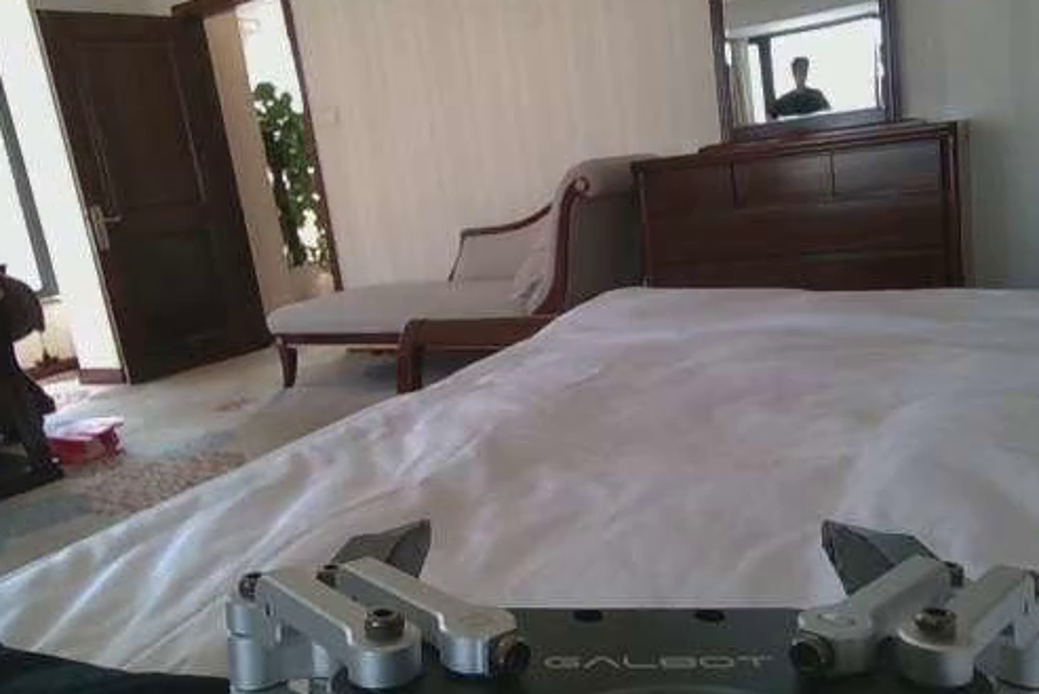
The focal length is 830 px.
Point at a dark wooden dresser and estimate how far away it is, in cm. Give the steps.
Pixel: (844, 209)
Endpoints: (642, 214), (960, 204)
Span in the image = √((960 − 642)² + (214 − 204)²) = 318 px
True span ≈ 112.5 cm
Depth = focal length × true span ÷ span in the image = 830 × 112.5 ÷ 318 = 293.6 cm
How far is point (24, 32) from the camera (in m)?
4.266
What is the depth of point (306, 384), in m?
4.064
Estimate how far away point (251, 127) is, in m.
5.124
